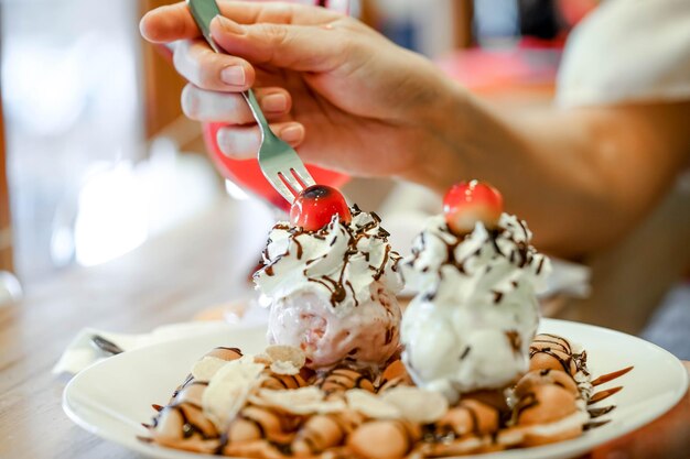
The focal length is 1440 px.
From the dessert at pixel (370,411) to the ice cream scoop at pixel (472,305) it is 6 cm.
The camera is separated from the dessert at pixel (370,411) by 54 cm.
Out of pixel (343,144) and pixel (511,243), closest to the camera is pixel (511,243).
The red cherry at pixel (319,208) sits 62 cm from the camera.
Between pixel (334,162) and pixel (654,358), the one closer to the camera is pixel (654,358).
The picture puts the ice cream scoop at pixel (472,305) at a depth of 55 cm.
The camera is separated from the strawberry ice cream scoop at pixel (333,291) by 60 cm.
